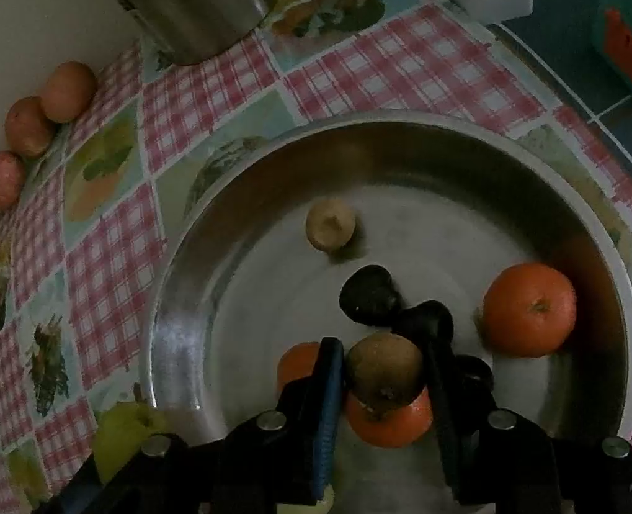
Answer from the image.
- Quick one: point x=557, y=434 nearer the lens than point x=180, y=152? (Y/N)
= Y
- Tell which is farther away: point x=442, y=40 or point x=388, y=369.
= point x=442, y=40
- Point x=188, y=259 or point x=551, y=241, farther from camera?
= point x=188, y=259
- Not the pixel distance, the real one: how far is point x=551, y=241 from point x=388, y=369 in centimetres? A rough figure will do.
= 9
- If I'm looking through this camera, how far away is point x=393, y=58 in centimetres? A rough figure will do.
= 22
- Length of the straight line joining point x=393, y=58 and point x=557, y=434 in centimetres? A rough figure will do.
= 23
